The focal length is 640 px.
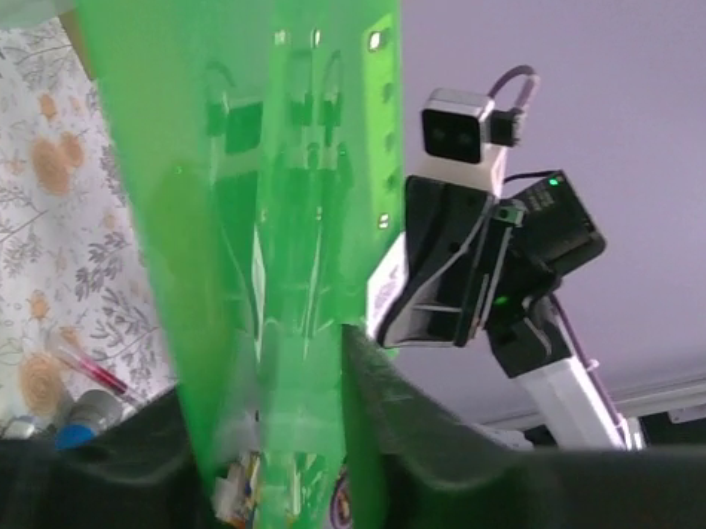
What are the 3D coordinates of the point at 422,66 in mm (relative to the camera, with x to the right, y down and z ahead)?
(87, -253, 819)

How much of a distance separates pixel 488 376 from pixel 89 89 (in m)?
0.682

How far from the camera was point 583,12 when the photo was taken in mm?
782

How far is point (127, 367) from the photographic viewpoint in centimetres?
50.7

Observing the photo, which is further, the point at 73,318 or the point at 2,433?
the point at 73,318

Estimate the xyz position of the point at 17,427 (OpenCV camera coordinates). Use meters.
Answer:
(-0.199, 0.096, 0.363)

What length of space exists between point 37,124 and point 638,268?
0.760m

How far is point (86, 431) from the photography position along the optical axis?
15.56 inches

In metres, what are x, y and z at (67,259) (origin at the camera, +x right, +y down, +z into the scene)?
(-0.215, -0.004, 0.466)

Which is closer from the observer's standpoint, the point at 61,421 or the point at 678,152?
the point at 61,421

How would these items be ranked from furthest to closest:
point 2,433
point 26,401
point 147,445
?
point 26,401 > point 2,433 > point 147,445

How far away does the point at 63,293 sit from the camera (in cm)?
44.9

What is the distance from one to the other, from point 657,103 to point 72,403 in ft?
2.447

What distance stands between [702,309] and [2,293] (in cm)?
86.6

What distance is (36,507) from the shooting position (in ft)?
0.119

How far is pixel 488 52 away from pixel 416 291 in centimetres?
53.5

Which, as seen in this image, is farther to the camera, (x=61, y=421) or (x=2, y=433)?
(x=61, y=421)

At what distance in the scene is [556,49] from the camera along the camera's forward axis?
79.9cm

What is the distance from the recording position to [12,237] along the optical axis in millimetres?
412

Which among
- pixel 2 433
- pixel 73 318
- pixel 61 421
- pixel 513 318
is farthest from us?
pixel 513 318

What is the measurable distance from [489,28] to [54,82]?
0.525m

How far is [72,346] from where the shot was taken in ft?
1.457

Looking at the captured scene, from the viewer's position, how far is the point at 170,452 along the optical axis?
7.3 centimetres
